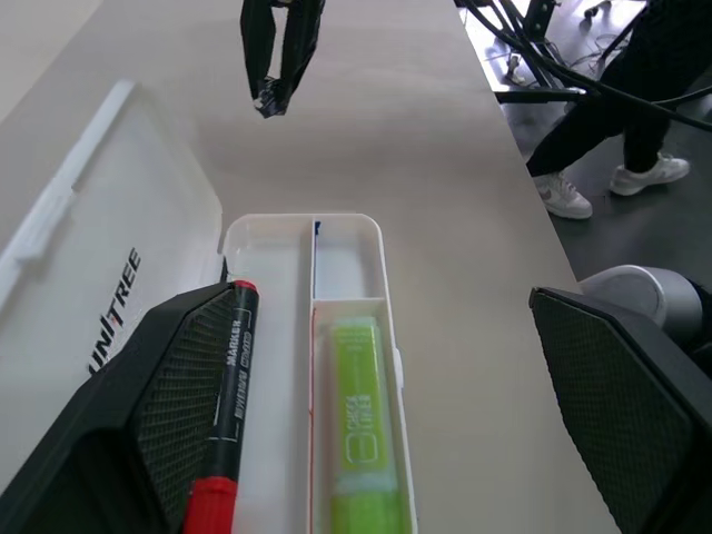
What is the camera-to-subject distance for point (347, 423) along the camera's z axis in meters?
0.170

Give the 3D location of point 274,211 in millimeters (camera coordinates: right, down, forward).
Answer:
(-48, -36, 264)

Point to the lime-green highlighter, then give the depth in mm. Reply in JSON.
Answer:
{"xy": [358, 423], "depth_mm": 170}

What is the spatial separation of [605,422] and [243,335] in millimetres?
150

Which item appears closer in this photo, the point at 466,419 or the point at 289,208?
the point at 466,419

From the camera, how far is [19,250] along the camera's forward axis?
0.110 metres

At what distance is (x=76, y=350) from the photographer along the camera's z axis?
131 millimetres

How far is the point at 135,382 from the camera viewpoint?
6.2cm

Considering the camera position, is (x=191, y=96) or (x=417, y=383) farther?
(x=191, y=96)

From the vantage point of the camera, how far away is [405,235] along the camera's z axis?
25.4 centimetres

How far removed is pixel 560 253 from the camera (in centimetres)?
25.0

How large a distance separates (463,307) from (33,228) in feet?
0.591

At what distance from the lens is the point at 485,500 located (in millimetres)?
168

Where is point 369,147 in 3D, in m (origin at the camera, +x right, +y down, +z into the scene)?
(0.011, -0.087, 0.306)

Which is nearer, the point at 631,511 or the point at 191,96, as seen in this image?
the point at 631,511

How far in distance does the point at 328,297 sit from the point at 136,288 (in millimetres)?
91

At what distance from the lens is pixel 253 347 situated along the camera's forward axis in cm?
19.6

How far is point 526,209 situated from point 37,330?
0.253m
